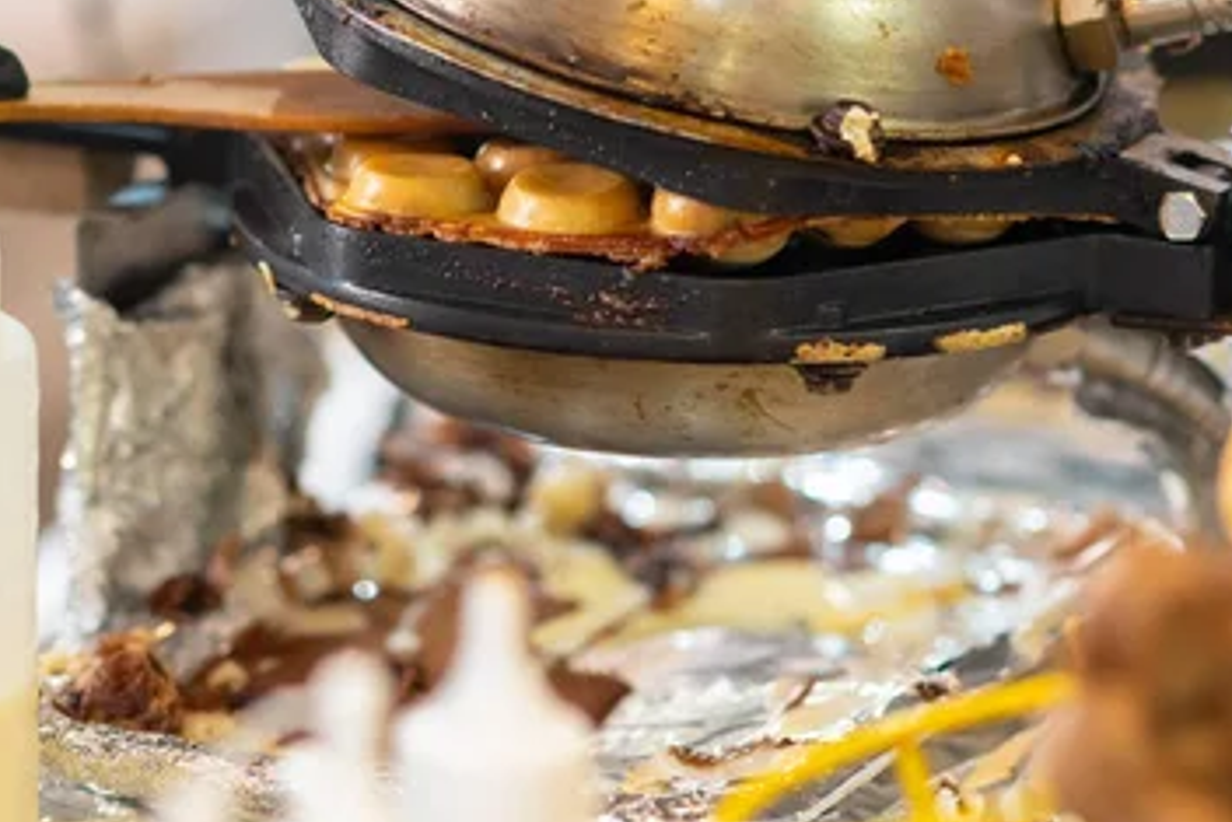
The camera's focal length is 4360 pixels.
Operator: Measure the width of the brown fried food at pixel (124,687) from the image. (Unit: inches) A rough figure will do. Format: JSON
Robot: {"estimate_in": 1}
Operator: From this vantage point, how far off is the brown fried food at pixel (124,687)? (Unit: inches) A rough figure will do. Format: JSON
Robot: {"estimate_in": 44}
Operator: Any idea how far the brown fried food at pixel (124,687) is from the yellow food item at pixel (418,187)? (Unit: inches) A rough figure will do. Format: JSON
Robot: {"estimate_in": 6}
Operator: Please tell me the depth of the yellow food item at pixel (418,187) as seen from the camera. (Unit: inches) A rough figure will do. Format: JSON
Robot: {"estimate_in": 42}
